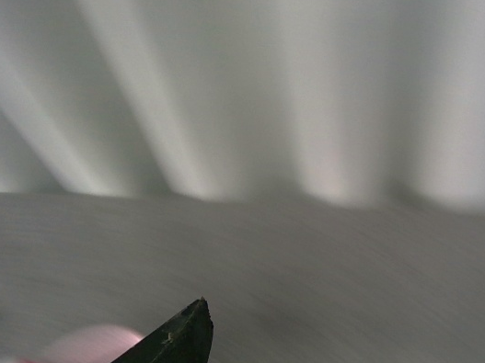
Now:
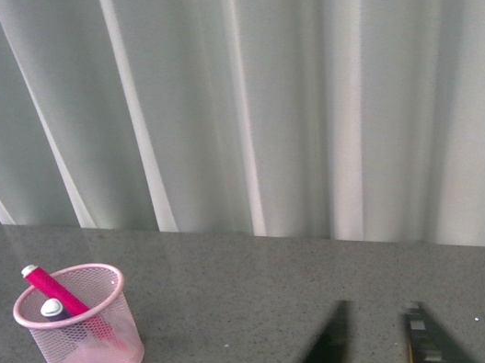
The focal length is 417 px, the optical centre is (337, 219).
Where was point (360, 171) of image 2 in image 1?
[475, 121]
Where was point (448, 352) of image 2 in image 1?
on the gripper
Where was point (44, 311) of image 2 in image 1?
out of view
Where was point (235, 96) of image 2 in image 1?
[280, 13]
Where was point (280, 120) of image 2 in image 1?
[354, 50]
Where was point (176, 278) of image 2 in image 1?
[238, 285]
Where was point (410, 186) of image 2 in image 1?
out of view
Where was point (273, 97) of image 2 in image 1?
[345, 12]
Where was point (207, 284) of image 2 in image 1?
[281, 292]
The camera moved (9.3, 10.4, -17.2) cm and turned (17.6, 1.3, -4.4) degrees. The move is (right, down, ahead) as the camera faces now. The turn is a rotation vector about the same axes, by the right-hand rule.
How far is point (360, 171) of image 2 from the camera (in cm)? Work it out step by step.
In image 1: (475, 121)
Lens distortion: too large to triangulate
Estimated depth ≈ 58.5 cm
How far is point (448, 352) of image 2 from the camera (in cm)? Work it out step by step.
In image 1: it moves with the camera, so can't triangulate
Estimated depth ≈ 7.5 cm
